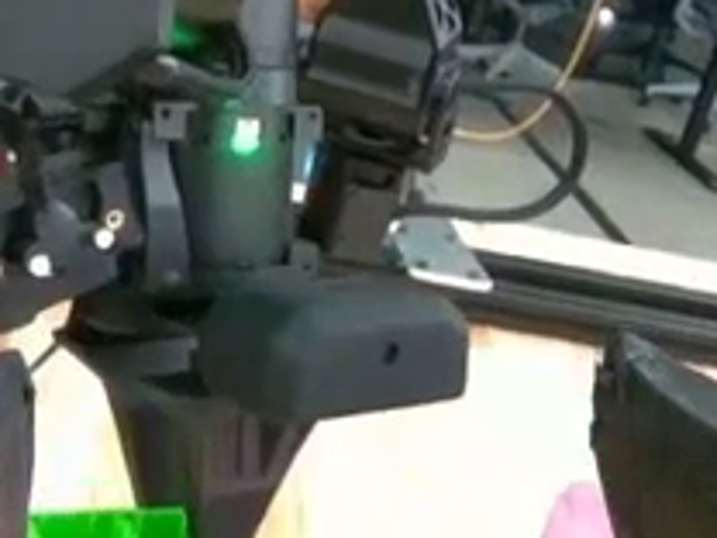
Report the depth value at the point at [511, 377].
60.1 cm
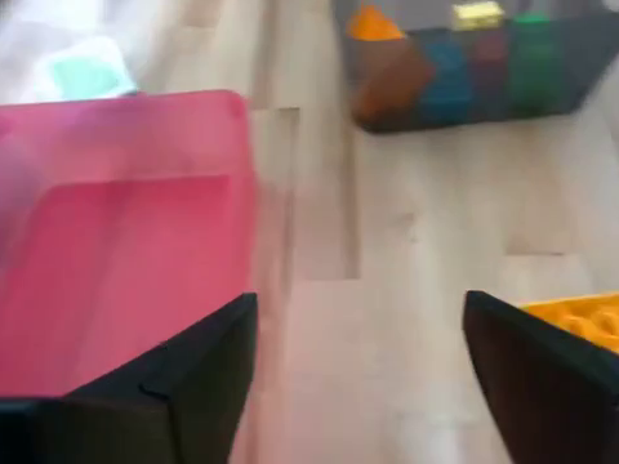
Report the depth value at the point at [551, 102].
28.9 cm
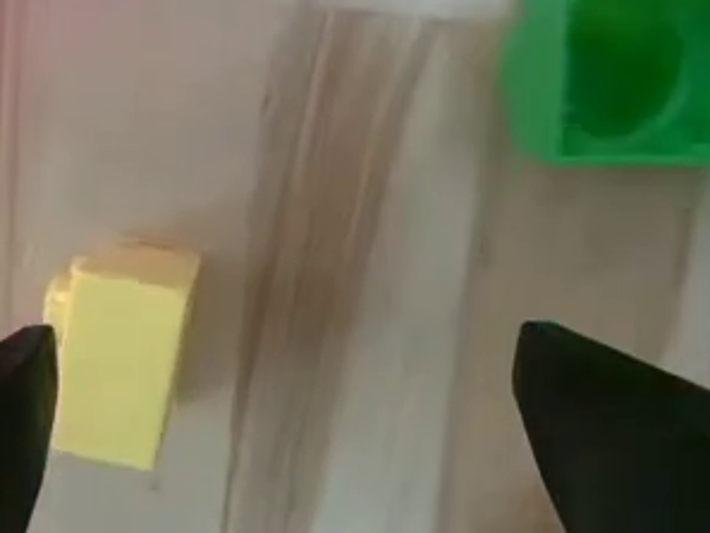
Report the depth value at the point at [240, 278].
15.6 cm
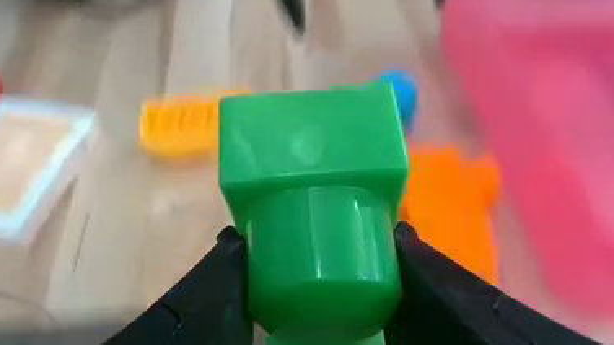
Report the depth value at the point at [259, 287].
8.6 cm
